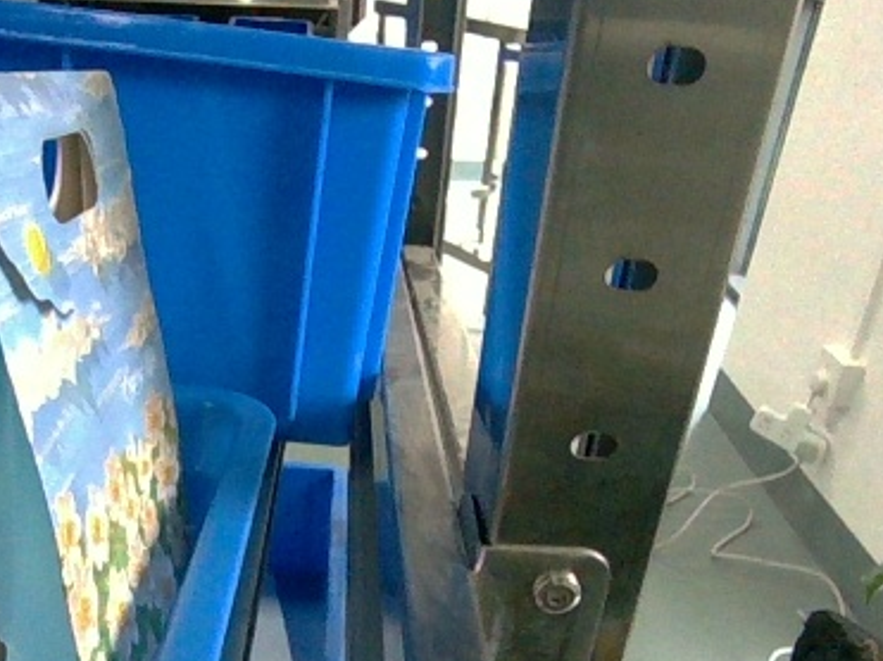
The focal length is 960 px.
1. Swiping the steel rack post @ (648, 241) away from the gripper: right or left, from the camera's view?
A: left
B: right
B
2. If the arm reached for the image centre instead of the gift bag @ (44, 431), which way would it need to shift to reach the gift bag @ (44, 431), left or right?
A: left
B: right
A
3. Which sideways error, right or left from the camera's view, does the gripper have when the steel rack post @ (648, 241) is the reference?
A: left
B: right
A
